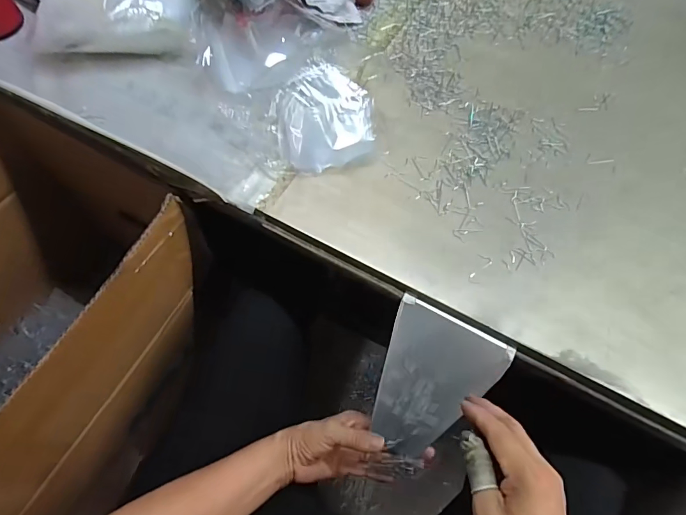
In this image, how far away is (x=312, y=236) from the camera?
17.27 inches

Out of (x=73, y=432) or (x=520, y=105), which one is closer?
(x=73, y=432)

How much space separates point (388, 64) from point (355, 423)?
0.452m

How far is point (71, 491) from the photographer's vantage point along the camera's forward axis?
51.9cm

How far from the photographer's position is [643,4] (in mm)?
635

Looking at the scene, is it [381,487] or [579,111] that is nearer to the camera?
[579,111]

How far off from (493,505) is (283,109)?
1.419 feet

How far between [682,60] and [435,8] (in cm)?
36.2

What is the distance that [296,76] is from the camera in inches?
20.42

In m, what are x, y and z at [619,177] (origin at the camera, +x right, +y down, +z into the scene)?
(0.325, -0.094, 0.489)

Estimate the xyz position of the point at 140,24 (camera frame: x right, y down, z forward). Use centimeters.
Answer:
(-24.0, -27.5, 49.2)

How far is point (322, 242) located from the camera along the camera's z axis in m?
0.437

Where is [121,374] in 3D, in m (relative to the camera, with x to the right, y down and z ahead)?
(-0.272, 0.143, 0.509)

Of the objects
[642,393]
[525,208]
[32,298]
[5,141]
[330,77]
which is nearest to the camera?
[642,393]

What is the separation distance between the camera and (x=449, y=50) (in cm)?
57.3

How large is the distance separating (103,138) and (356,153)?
0.293 m

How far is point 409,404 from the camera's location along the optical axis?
17.34 inches

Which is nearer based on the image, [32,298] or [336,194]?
[336,194]

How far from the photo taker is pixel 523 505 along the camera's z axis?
28.1 cm

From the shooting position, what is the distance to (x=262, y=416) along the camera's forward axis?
1.655 ft

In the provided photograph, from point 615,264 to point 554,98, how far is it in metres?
0.237

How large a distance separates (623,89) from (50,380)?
75.2 centimetres

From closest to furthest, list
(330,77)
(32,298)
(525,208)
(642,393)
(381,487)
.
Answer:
(642,393) → (525,208) → (330,77) → (32,298) → (381,487)
